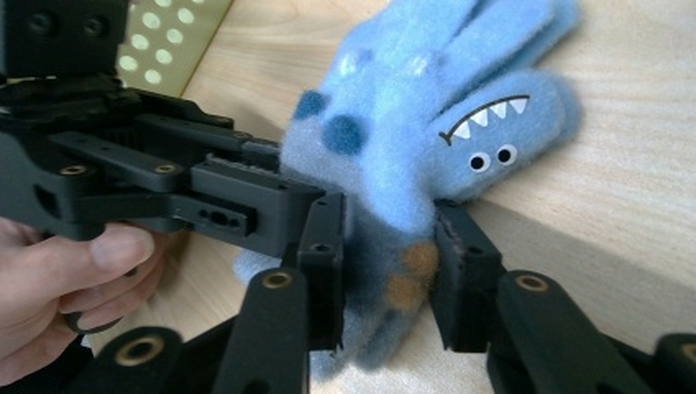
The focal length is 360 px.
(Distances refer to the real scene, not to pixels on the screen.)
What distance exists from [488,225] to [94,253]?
0.430ft

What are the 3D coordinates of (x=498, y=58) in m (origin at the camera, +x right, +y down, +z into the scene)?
(0.043, -0.040, 0.102)

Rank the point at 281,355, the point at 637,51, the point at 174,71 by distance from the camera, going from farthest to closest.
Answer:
the point at 174,71 > the point at 637,51 > the point at 281,355

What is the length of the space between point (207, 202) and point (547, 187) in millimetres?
97

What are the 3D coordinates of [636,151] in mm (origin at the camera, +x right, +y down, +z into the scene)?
(72, -11, 88)

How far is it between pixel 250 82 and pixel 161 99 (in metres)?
0.056

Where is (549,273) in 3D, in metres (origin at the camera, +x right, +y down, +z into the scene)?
(0.052, 0.020, 0.092)

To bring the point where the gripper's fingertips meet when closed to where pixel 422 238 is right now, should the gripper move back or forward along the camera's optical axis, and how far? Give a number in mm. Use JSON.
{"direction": "back", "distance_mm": 24}

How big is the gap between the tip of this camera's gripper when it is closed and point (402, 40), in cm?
5.7

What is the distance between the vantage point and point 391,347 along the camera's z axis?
0.104 meters

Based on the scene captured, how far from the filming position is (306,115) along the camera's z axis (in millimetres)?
119

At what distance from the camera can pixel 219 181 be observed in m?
0.105

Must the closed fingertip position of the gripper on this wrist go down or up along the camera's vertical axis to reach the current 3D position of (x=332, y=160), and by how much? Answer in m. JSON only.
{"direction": "up", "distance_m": 0.018}

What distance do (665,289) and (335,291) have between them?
73 millimetres

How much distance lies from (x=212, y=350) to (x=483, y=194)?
8.4 centimetres

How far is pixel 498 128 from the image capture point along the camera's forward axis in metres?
0.097

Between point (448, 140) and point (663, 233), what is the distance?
0.054 metres

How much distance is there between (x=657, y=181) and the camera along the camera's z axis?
0.084m

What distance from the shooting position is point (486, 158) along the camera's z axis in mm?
99

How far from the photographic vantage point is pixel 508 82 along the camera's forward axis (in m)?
0.097

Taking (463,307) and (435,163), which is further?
(435,163)

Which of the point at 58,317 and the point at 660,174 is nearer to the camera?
the point at 660,174

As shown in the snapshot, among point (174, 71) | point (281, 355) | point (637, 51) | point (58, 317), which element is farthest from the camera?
point (174, 71)

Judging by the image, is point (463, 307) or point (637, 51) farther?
point (637, 51)

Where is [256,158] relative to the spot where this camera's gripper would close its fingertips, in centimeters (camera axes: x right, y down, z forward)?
(-4.4, -2.2, 2.7)

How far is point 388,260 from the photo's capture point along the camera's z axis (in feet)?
0.321

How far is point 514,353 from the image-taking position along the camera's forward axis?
0.061 metres
